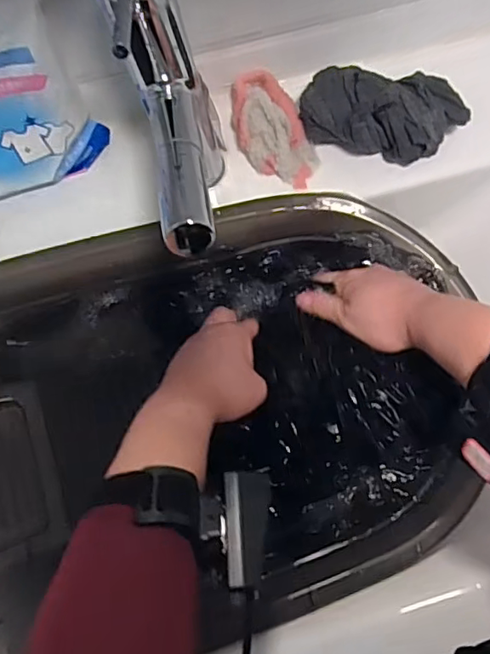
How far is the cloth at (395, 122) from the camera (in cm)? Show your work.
Edges: (304, 88), (465, 124)
Real span: about 14.3 cm
Span in the image = sqrt((465 - 304)^2 + (124 - 88)^2) = 165 px
Focal length: about 550 px
Distance = focal length * real span / span in the image = 550 * 14.3 / 165 = 47.7 cm
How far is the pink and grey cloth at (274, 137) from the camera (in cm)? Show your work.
Edges: (247, 72), (297, 190)
Real span: about 11.3 cm
Span in the image = sqrt((297 - 247)^2 + (190 - 72)^2) = 128 px
Distance = focal length * real span / span in the image = 550 * 11.3 / 128 = 48.6 cm
